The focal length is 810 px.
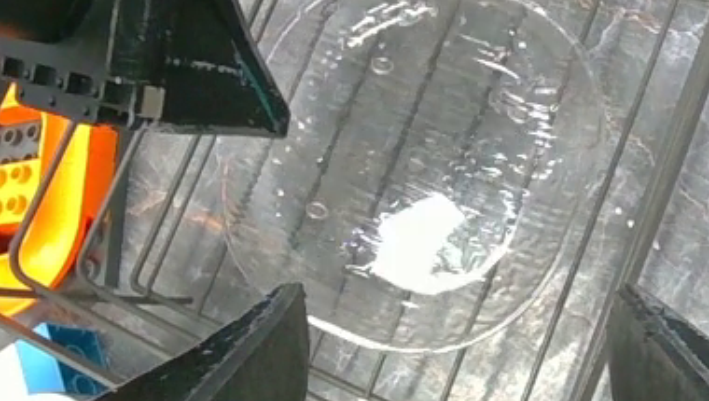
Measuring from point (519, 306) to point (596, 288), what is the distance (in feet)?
0.105

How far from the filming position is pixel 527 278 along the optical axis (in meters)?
0.323

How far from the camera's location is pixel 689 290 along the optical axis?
29.2 centimetres

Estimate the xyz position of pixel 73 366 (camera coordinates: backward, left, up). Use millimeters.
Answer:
(-375, 122, -74)

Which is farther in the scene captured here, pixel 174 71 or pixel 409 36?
pixel 409 36

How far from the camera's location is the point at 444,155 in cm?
35.5

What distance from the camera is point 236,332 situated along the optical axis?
12.0 cm

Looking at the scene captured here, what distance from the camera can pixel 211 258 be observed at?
0.396 metres

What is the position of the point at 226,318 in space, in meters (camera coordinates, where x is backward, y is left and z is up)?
(-0.383, 0.057, -0.054)

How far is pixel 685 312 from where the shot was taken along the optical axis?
0.291 meters

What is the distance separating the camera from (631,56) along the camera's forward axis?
0.329m

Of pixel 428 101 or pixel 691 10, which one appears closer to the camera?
pixel 691 10

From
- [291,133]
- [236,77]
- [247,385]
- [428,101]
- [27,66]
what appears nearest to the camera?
[247,385]

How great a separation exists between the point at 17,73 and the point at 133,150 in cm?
14.0

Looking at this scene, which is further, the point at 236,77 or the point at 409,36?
the point at 409,36

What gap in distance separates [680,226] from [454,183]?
0.321 feet

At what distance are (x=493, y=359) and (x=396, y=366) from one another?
43 millimetres

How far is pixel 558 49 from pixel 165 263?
21.4cm

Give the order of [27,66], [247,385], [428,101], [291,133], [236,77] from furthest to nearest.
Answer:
1. [291,133]
2. [428,101]
3. [236,77]
4. [27,66]
5. [247,385]

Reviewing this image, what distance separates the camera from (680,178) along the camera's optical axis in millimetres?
306

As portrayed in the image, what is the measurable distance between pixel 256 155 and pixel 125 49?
0.158m

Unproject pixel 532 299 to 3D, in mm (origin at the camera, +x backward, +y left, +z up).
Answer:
(-319, -72, -40)

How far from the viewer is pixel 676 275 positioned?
0.970 ft
